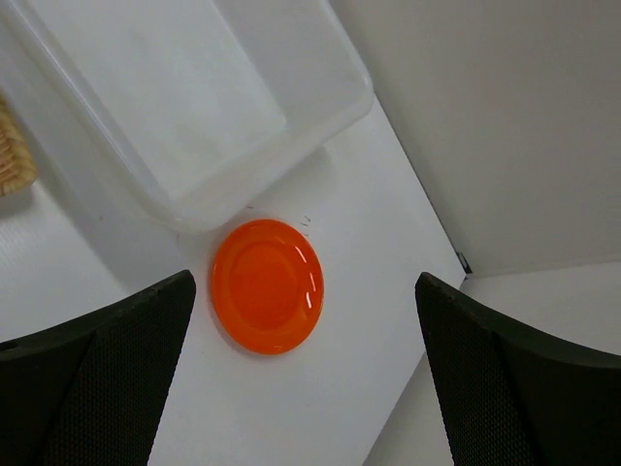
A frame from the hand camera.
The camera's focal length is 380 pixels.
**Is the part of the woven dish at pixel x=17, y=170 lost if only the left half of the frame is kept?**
No.

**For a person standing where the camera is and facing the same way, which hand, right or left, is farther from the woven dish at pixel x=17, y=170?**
Right.

